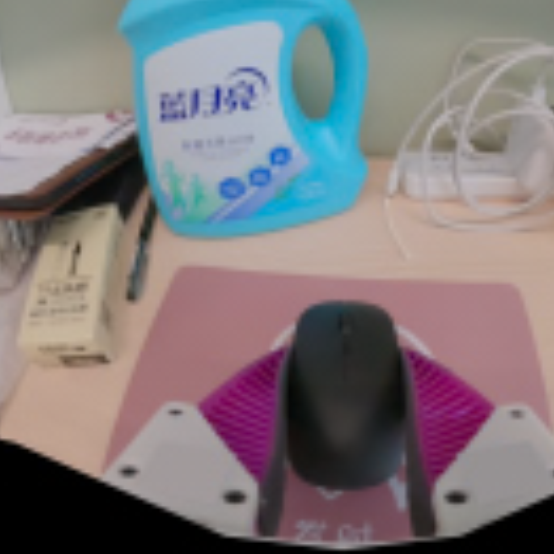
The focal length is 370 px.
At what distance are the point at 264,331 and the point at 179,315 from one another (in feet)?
0.21

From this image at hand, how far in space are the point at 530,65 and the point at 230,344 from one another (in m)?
0.35

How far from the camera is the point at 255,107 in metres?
0.22

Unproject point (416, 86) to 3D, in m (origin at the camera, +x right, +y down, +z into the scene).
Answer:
(0.127, -0.176, 0.294)

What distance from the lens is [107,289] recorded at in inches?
10.04

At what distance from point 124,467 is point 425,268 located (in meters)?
0.24

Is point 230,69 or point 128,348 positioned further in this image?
point 128,348

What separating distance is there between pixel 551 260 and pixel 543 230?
0.04 m

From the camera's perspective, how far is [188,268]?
0.942ft

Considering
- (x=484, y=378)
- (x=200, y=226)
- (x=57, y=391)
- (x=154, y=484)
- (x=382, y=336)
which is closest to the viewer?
(x=154, y=484)

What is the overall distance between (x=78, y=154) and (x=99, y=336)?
0.533ft

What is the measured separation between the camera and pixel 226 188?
26.4cm

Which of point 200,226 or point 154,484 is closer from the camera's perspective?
point 154,484

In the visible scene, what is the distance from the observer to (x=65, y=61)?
0.34 meters

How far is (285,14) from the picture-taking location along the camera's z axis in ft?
0.60

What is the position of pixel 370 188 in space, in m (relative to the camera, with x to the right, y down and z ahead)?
(0.086, -0.082, 0.331)

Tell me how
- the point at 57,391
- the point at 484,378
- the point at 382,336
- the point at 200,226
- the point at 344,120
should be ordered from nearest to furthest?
the point at 382,336, the point at 484,378, the point at 57,391, the point at 344,120, the point at 200,226

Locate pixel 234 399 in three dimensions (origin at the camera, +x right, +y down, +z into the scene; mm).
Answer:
(-15, 41, 119)

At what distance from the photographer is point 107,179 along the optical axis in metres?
0.34

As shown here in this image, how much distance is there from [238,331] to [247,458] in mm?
155

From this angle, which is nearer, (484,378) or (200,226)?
(484,378)

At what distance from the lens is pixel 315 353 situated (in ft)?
0.46

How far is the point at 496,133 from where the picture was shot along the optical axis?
0.994ft
